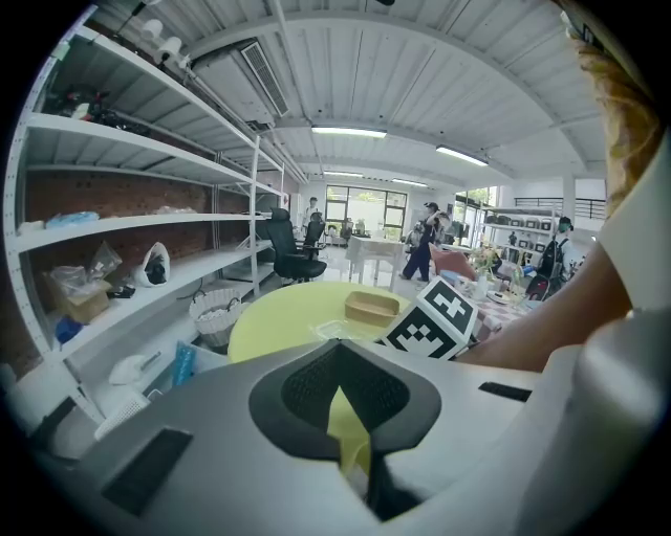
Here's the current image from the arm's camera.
Distance to pixel (359, 207) exceeds distance to pixel (354, 130) by how much?
=> 319 centimeters
For this image, determine the depth of pixel (442, 316).
=> 13 centimeters
How much larger is the depth of pixel (373, 209) than that of pixel (254, 291)?
=> 325 centimeters
Checking: how far is pixel (216, 155) from my camera right now?
=> 150 centimeters
camera to pixel (307, 313) distance pls
=> 47 centimeters
How far is it from pixel (254, 291) over to pixel (216, 155)?
=> 189 centimeters
